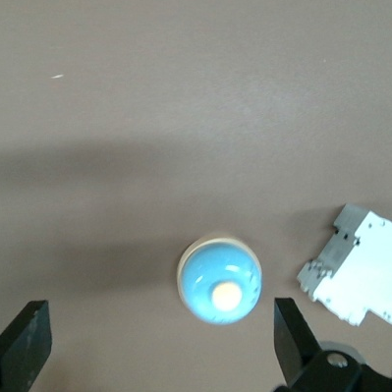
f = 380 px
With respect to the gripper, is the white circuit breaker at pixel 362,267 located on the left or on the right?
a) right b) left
a
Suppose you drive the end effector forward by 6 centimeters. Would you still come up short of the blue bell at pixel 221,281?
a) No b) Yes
b
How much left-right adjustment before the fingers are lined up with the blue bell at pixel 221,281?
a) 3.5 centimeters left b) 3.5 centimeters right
b
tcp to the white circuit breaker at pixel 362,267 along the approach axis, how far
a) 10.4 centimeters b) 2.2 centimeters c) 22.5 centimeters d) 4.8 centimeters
a
